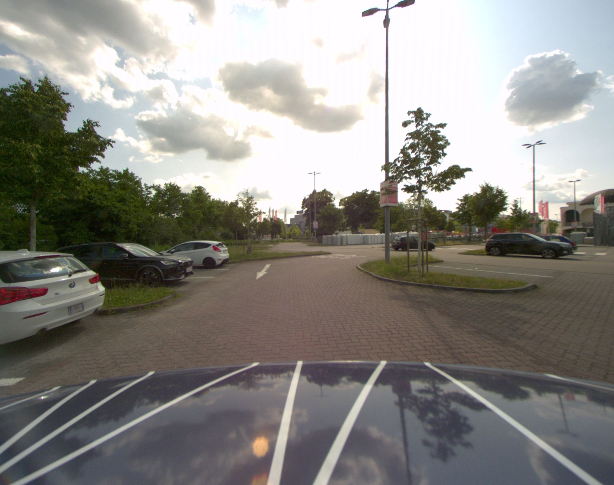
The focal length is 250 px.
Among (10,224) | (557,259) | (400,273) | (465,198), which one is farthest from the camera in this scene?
(465,198)

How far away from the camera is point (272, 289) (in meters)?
7.93

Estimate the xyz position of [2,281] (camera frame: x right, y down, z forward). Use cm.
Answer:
(-421, 54, 330)

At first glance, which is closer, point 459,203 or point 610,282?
point 610,282

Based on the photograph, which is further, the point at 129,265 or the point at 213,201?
the point at 213,201

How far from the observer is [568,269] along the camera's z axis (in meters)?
11.1

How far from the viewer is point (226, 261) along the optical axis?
13.0m

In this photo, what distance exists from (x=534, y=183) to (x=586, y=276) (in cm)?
2784

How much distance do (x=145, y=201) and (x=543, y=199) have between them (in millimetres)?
99403

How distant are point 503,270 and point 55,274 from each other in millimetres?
15034

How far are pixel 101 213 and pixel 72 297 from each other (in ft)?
46.6

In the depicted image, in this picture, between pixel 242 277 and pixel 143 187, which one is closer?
pixel 242 277

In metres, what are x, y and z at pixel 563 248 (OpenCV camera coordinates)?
(14.94, 0.36, 14.85)

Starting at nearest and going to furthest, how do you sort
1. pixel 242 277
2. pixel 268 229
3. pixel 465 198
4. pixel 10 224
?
pixel 242 277
pixel 10 224
pixel 465 198
pixel 268 229

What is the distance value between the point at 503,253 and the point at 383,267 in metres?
11.3

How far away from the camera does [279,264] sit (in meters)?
15.0

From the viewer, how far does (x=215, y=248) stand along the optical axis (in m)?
12.6

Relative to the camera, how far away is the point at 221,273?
11593mm

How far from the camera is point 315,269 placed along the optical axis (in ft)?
39.9

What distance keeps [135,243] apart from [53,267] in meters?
21.3

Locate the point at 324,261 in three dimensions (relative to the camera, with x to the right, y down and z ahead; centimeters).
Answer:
(108, 119, 1574)

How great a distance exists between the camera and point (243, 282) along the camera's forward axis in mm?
9308

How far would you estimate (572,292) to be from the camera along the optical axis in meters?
7.24
